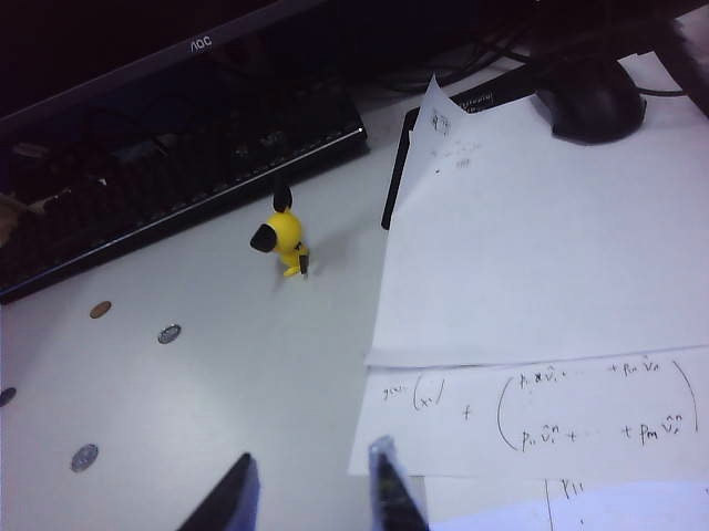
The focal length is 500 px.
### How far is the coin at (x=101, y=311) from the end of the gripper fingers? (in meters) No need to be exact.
0.43

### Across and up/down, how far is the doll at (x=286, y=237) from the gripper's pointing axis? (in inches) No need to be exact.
2 to the left; 4 down

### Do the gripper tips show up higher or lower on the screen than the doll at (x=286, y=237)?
lower

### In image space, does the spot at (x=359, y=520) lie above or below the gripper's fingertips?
below

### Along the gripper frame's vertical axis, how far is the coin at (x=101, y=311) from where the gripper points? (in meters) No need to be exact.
0.20 down

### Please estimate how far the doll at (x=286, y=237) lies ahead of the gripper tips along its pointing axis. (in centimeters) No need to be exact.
27

